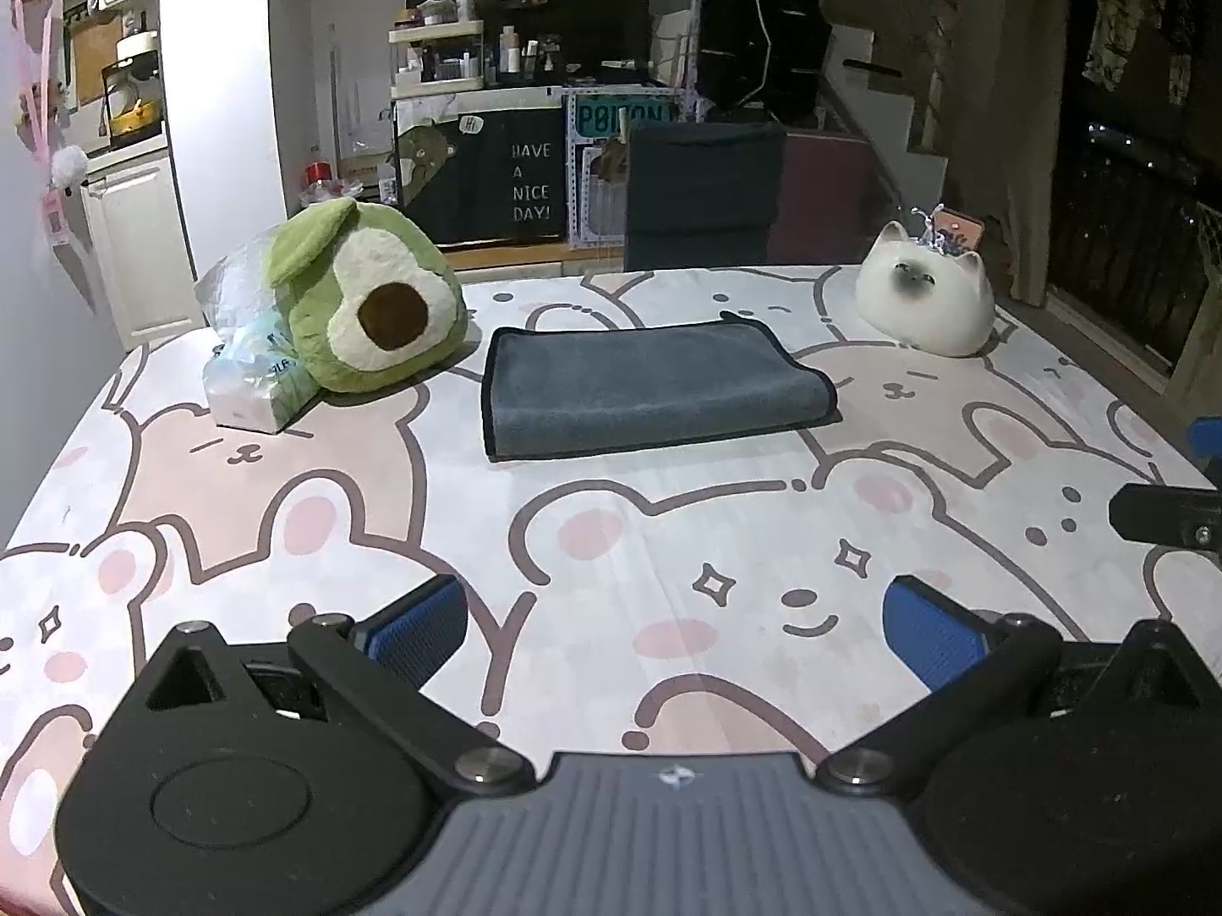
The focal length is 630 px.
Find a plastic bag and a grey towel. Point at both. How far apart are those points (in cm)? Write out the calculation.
Plastic bag: pixel (246, 375), depth ≈ 46.0 cm
Grey towel: pixel (648, 390), depth ≈ 55.7 cm
Gap across the image ≈ 35.1 cm
Depth gap = 55.7 - 46.0 = 9.7 cm
Distance = √(gap across the image² + depth gap²) = √(35.1² + 9.7²) = 36.4 cm
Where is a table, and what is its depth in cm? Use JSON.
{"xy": [677, 536], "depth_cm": 43.2}
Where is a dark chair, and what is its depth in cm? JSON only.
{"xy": [703, 198], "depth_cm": 137.5}
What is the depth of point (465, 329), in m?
0.605
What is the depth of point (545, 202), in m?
2.175
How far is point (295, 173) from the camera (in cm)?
184.7
